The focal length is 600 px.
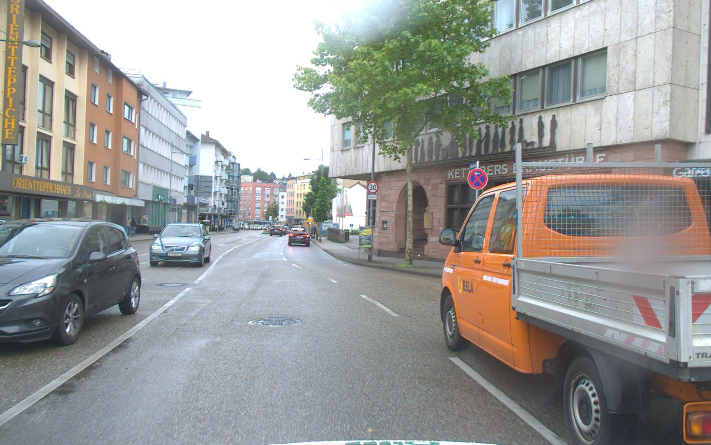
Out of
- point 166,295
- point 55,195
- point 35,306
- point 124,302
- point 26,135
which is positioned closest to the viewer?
point 35,306

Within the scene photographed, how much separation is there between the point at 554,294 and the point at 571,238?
0.54 metres

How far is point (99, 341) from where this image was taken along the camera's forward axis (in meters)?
7.56

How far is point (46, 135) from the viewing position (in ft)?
120

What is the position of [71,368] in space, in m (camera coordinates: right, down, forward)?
(-2.99, 1.47, 6.17)

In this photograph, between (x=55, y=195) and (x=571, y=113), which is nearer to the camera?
(x=571, y=113)

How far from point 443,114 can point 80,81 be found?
1114 inches

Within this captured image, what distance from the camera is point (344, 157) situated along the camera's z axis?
3717 centimetres

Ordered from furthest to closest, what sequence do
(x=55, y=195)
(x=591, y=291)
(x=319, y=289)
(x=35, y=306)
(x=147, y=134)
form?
1. (x=147, y=134)
2. (x=55, y=195)
3. (x=319, y=289)
4. (x=35, y=306)
5. (x=591, y=291)

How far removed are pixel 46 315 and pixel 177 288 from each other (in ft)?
21.9

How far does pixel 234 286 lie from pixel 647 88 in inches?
543

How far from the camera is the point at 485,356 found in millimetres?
6684

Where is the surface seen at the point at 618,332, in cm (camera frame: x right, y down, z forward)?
(137, 58, 319)

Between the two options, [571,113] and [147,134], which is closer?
[571,113]

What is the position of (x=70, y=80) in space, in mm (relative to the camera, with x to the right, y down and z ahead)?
(-19110, -8646, 39307)

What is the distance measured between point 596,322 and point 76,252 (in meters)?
7.23

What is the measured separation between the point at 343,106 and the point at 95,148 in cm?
3026

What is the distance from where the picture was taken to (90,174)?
4524cm

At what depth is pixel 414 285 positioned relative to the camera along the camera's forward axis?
585 inches

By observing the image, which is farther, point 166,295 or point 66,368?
point 166,295

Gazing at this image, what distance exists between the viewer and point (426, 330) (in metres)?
8.45

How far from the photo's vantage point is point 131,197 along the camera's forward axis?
5376cm

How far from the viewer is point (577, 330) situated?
4.02m
